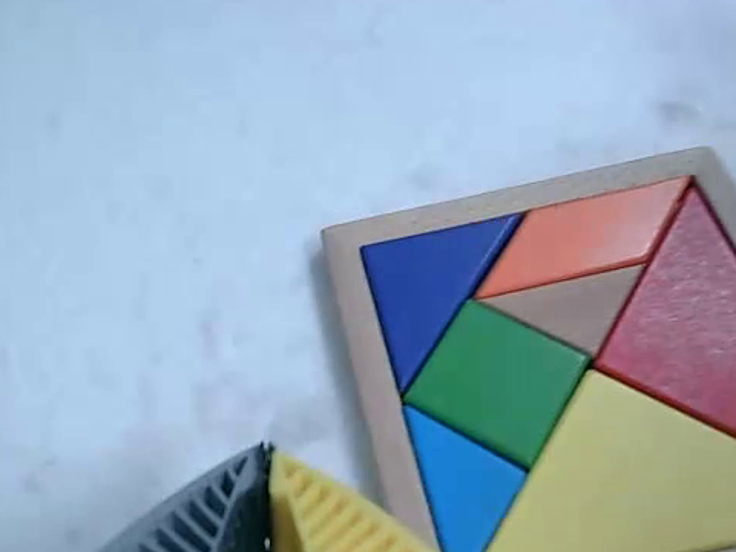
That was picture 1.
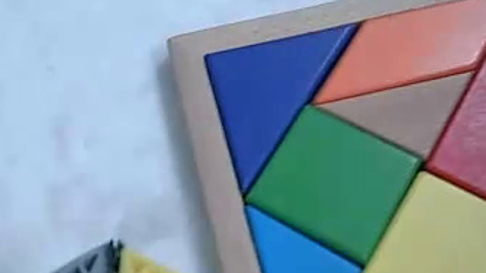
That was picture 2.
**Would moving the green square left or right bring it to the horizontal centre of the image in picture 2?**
left

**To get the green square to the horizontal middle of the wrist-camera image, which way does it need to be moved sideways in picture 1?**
left

